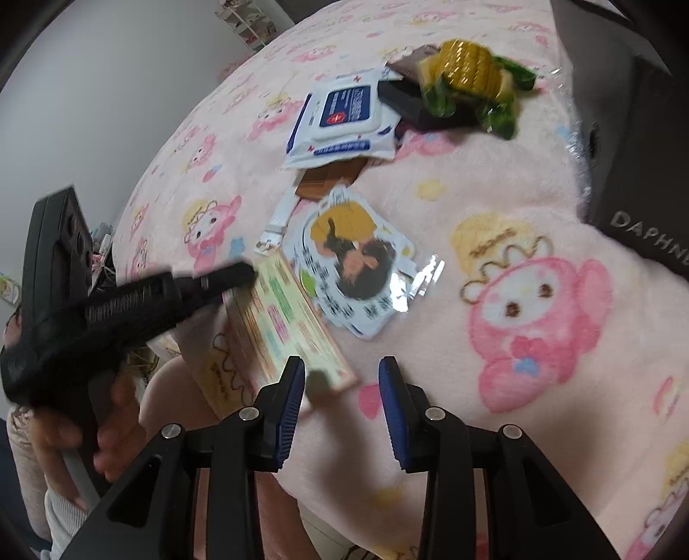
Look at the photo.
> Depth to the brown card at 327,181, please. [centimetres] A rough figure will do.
The camera is 19 cm from the brown card at 327,181.
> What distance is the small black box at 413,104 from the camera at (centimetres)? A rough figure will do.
The camera is 15 cm from the small black box at 413,104.
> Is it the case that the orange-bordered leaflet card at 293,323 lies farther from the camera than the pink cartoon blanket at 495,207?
yes
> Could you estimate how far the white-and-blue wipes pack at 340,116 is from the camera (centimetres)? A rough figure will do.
Approximately 19 cm.
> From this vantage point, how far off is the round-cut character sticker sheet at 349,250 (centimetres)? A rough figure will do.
It's 15 cm away.
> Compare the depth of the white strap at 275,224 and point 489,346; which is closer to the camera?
Point 489,346 is closer.
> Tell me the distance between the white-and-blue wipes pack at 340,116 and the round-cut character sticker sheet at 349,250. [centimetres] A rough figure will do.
That's roughly 13 cm.
